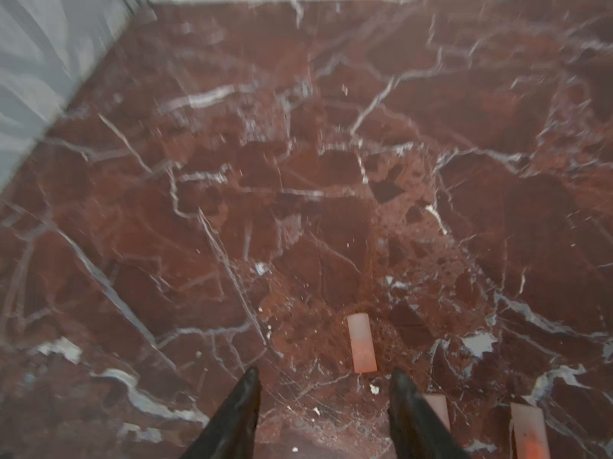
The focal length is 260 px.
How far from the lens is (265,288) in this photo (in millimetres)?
221

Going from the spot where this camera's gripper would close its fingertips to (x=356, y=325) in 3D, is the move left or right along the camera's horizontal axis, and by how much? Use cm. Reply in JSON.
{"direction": "right", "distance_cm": 3.2}

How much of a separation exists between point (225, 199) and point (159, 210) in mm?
74

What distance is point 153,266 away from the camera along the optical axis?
0.255 m

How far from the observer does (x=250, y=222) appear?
0.817ft

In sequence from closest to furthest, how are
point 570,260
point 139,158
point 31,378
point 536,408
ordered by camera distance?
point 536,408, point 570,260, point 31,378, point 139,158

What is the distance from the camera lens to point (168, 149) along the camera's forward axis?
0.311 meters

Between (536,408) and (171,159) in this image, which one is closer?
(536,408)

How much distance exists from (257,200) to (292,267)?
76 mm

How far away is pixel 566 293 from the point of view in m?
0.171

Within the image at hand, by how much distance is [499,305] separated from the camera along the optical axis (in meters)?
0.177

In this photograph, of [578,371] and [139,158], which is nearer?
[578,371]

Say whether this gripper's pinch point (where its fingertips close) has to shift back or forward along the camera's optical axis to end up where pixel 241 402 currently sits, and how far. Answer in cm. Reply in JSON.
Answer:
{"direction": "back", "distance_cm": 1.9}

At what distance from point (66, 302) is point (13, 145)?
29.7cm

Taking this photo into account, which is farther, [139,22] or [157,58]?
[139,22]

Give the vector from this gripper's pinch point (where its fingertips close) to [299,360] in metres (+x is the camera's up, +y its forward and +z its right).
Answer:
(-0.041, 0.100, -0.009)

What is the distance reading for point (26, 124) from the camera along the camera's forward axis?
1.337 feet

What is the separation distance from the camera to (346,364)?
0.186 m

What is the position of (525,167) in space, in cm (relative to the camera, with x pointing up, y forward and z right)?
(5.0, 21.0, 18.7)

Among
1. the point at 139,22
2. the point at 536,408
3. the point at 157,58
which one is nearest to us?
the point at 536,408

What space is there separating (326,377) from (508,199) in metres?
0.197

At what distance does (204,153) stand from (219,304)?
0.162 m

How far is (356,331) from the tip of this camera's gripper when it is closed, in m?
0.097

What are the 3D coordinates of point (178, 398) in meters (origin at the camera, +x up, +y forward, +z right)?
(-0.122, 0.203, -0.097)

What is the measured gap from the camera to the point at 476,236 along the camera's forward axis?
0.650ft

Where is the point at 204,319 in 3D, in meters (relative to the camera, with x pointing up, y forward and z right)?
(-0.071, 0.223, -0.085)

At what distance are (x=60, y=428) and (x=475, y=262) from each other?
349mm
